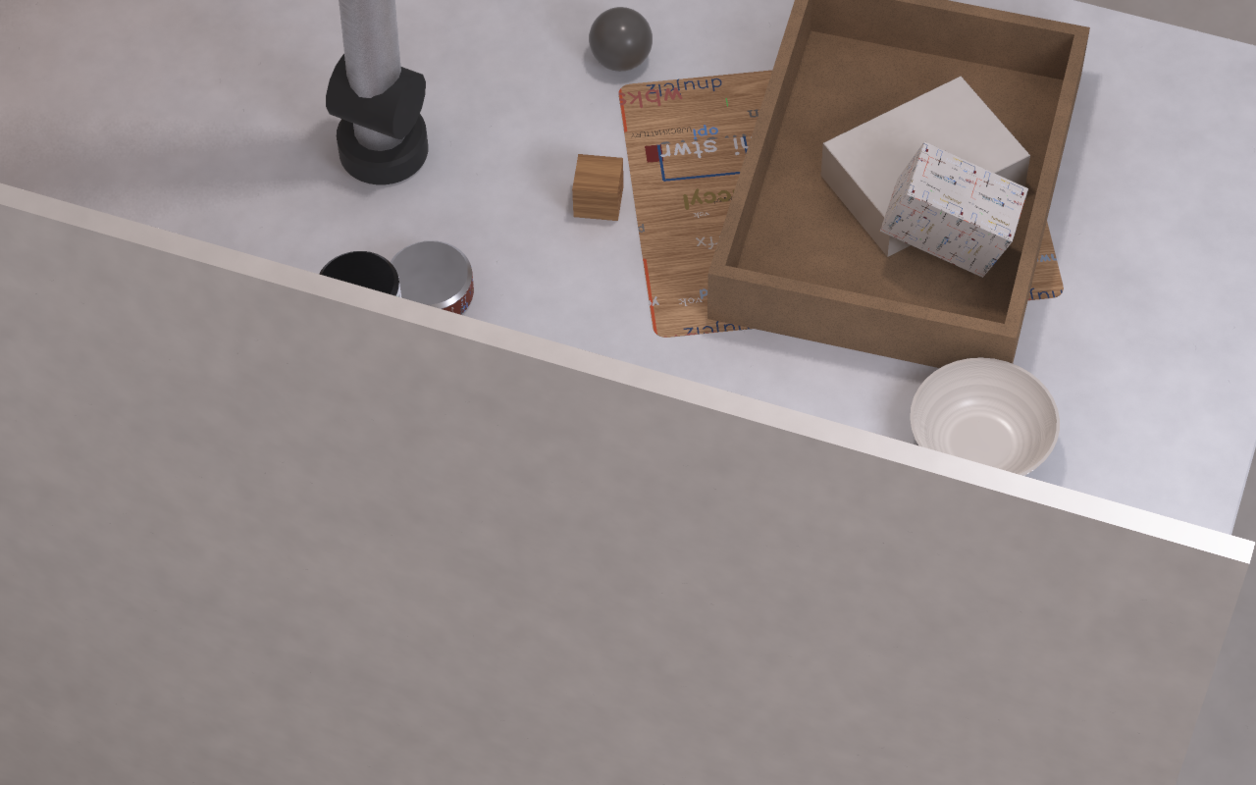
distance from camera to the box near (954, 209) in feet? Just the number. 8.8
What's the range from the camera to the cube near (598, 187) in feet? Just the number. 9.2
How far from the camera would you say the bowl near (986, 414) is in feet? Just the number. 8.8
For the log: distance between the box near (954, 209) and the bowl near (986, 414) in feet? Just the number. 0.7
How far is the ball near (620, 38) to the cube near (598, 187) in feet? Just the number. 0.6
